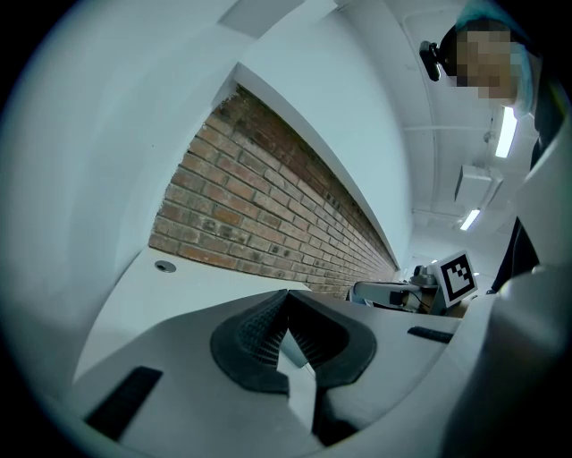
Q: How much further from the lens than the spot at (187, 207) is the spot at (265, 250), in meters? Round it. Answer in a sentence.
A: Compared with the spot at (187, 207), the spot at (265, 250) is farther from the lens by 0.22m.
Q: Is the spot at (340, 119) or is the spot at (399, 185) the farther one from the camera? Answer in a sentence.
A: Of the spot at (340, 119) and the spot at (399, 185), the one farther from the camera is the spot at (399, 185).
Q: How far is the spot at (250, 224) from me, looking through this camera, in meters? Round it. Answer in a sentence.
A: From where the picture was taken, the spot at (250, 224) is about 0.56m away.
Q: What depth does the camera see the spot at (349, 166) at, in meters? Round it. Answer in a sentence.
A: The camera is separated from the spot at (349, 166) by 0.65m.
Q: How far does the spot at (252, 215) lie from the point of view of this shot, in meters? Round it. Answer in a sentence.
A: The spot at (252, 215) sits 0.56m from the camera.
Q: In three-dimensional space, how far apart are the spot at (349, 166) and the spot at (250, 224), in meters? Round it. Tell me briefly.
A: Straight-line distance, the spot at (349, 166) to the spot at (250, 224): 0.59m.
